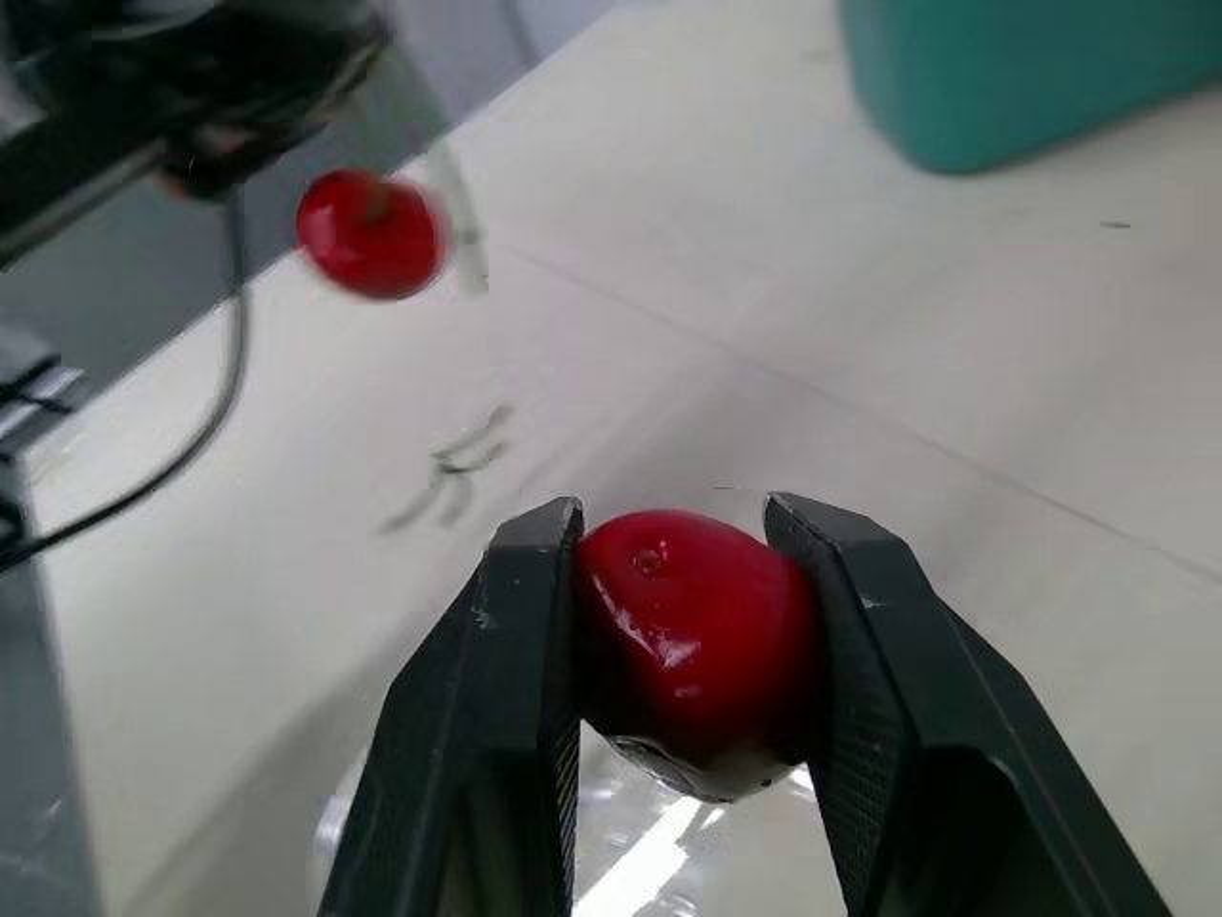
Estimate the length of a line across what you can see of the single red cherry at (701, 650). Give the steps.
Physical span ~ 3.0 cm
Opposite edges: (701, 514), (701, 799)
Span in pixels = 799 - 514 = 285 px
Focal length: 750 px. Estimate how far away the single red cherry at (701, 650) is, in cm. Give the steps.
Depth = focal length * physical span / span in pixels = 750 * 3.0 / 285 = 7.9 cm
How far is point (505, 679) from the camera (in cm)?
6.1
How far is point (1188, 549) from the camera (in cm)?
25.1
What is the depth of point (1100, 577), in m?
0.256
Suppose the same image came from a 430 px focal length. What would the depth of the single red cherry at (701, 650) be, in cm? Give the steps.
Depth = focal length * physical span / span in pixels = 430 * 3.0 / 285 = 4.5 cm
